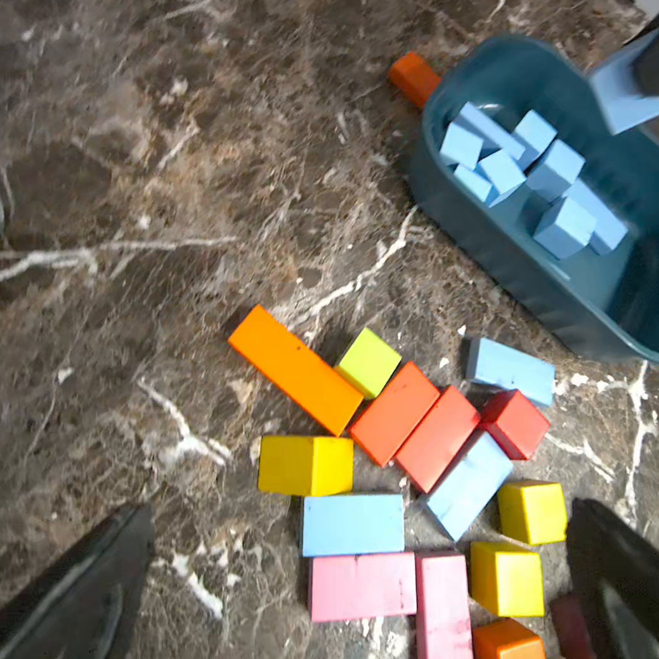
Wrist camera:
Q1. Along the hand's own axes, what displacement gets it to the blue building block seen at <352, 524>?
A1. right 0.1cm; down 14.0cm; forward 9.6cm

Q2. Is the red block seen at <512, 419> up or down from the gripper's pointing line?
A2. down

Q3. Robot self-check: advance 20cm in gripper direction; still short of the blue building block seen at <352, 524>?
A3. nope

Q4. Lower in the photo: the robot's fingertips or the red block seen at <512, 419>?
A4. the robot's fingertips

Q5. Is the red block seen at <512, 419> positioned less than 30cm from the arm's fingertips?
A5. yep

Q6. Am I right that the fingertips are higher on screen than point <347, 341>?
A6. nope

